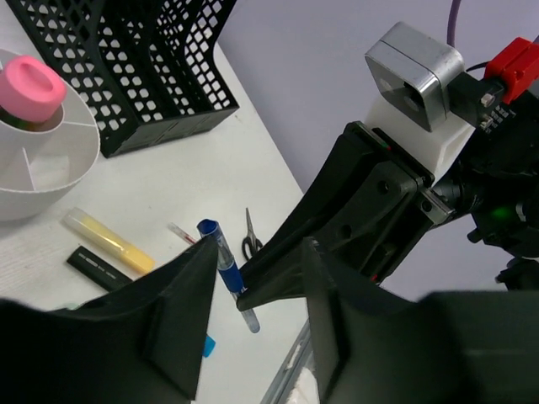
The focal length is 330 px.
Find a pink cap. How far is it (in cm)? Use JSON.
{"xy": [32, 90], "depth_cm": 24.7}
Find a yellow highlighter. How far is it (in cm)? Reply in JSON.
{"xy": [77, 219], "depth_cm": 37.5}
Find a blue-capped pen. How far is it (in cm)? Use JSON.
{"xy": [208, 227], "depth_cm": 15.3}
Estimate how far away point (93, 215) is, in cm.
40.5
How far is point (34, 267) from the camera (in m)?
0.334
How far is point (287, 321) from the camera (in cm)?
61.3
